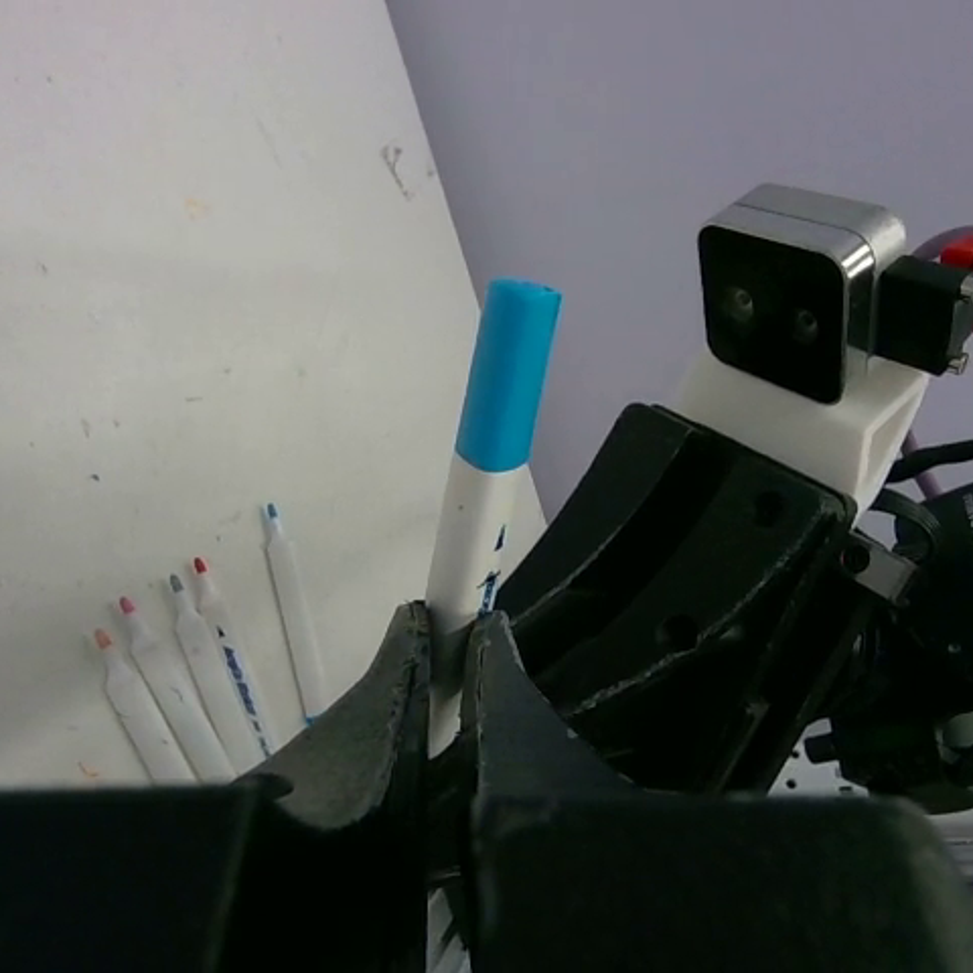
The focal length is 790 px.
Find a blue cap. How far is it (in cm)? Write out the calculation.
Location: (521, 313)
Edges: (487, 471), (526, 283)
Span in pixels = sqrt((526 - 487)^2 + (471 - 283)^2) = 192 px
Physical span ≈ 3.1 cm
Depth = focal length * physical span / span in pixels = 790 * 3.1 / 192 = 12.8 cm
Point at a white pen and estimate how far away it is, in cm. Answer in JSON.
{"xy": [161, 663], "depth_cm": 30.7}
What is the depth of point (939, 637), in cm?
21.9
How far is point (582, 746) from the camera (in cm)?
8.5
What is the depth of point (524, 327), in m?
0.125
